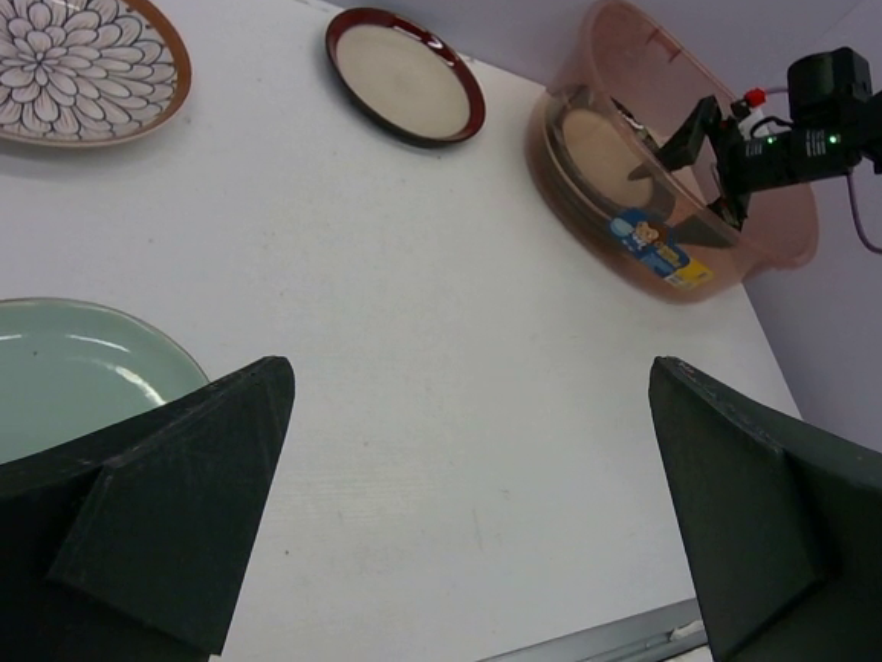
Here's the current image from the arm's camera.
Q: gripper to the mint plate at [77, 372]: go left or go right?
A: It's left for the mint plate at [77, 372].
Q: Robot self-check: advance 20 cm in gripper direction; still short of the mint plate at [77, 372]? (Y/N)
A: N
